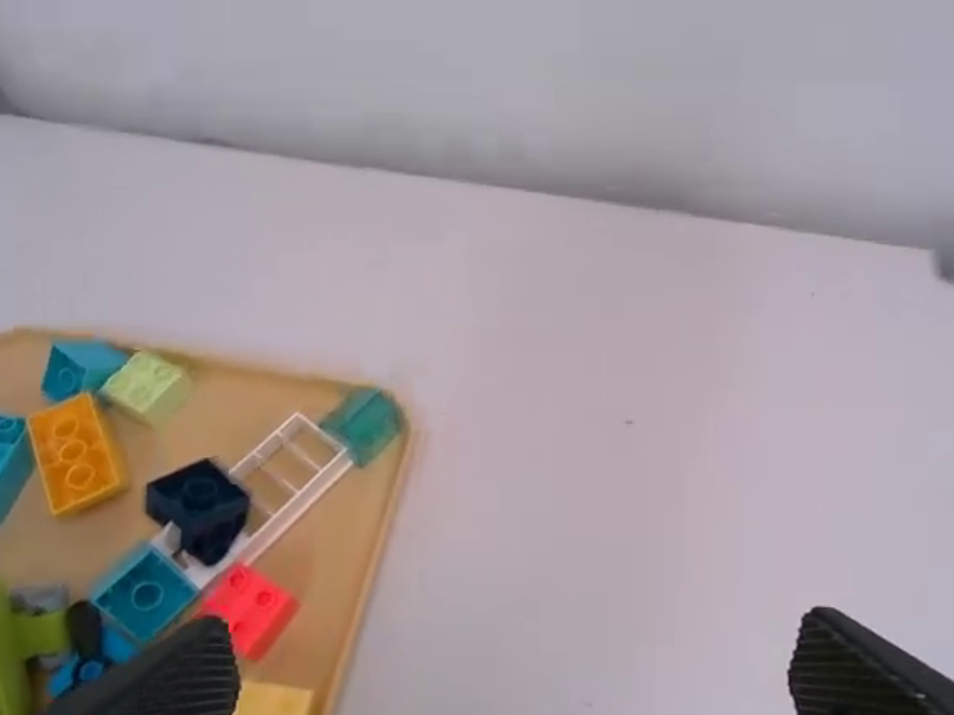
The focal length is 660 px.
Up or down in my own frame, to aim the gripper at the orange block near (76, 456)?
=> Down
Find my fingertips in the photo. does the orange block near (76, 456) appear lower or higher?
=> Higher
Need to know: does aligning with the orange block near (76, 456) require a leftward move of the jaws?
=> Yes
